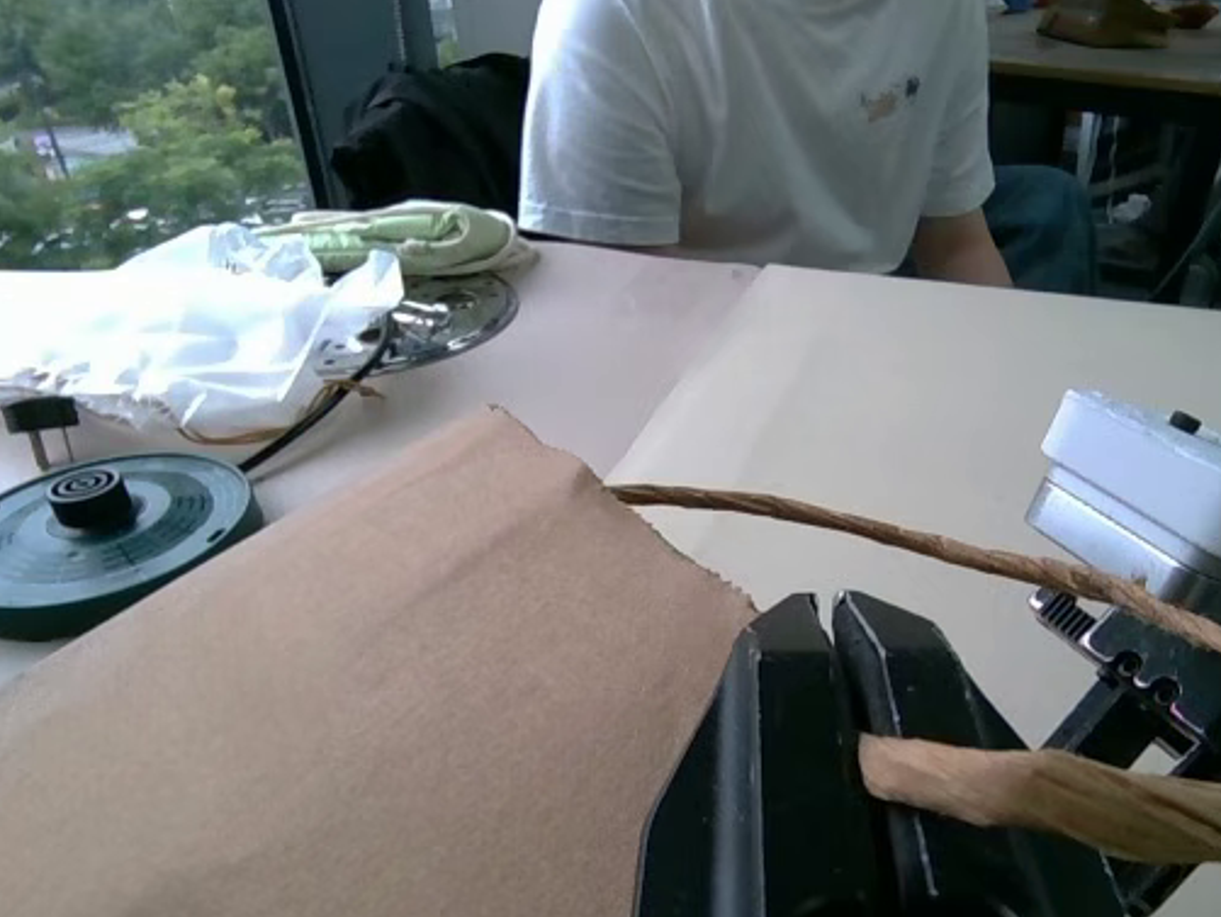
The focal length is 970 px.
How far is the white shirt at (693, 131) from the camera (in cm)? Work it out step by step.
Actual size ≈ 40.3 cm
Edge pixels: (526, 131), (986, 131)
Size in the image = 986 - 526 = 460 px
Distance = focal length * actual size / size in the image = 970 * 40.3 / 460 = 85.0 cm
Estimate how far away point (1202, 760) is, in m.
0.16
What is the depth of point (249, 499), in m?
0.42
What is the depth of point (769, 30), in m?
0.76
